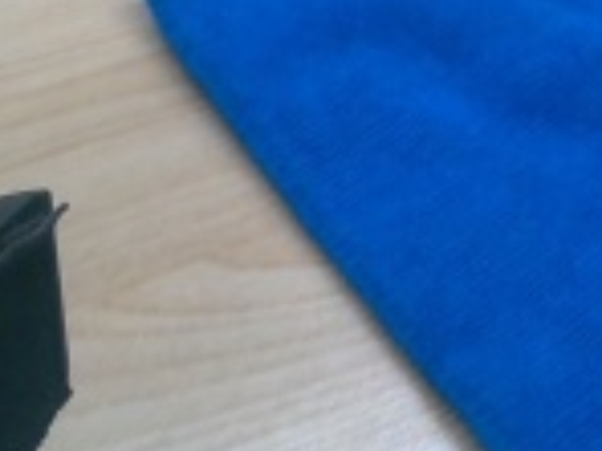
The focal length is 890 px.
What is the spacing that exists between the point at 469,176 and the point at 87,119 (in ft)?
0.29

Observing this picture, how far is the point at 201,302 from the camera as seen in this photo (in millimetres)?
179

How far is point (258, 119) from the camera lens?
20.3cm

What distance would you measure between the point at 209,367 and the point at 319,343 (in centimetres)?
2.2

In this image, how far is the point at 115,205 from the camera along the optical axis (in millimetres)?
189

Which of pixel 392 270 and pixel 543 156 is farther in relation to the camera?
pixel 543 156

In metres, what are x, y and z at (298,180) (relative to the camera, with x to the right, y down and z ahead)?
(0.000, -0.010, 0.195)

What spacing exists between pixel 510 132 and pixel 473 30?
1.30 inches

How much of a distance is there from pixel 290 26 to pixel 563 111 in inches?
2.79

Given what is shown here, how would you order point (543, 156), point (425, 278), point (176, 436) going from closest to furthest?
1. point (176, 436)
2. point (425, 278)
3. point (543, 156)

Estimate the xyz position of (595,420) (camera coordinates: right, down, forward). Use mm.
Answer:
(58, 38, 171)

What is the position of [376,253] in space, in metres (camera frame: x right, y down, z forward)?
(0.016, 0.006, 0.187)

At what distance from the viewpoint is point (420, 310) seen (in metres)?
0.18

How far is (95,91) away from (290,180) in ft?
0.17

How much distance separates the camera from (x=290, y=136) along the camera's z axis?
201mm

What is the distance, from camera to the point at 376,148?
0.20 metres

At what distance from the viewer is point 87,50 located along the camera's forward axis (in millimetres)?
212

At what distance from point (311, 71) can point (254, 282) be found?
59 millimetres

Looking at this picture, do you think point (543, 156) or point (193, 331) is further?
point (543, 156)

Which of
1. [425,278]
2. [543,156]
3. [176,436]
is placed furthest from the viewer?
[543,156]

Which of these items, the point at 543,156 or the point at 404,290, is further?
the point at 543,156

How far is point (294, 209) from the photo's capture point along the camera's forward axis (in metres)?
0.19

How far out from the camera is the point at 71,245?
0.600 ft
